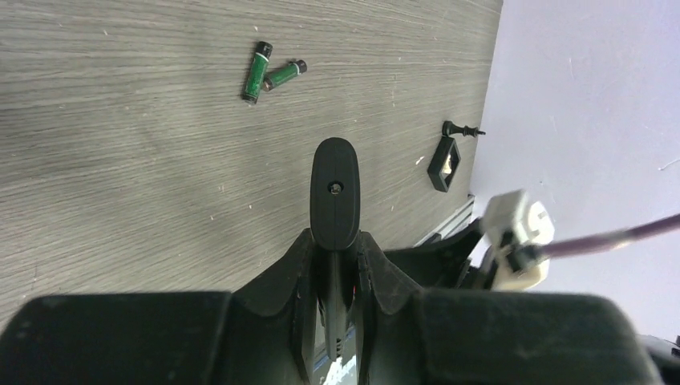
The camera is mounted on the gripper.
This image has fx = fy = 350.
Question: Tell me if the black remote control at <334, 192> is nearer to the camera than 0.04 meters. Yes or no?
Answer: No

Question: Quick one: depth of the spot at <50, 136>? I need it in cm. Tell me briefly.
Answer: In this image, the depth of the spot at <50, 136> is roughly 16.5 centimeters.

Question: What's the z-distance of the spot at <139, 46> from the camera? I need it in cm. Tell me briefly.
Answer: Measured from the camera, the spot at <139, 46> is 18.5 centimeters away.

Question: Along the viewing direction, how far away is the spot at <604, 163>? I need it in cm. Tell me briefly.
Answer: Seen from the camera, the spot at <604, 163> lies at a depth of 64.3 centimeters.

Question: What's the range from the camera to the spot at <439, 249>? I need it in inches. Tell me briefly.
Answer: The estimated depth of the spot at <439, 249> from the camera is 12.6 inches.

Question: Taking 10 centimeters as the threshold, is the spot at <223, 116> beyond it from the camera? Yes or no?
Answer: Yes

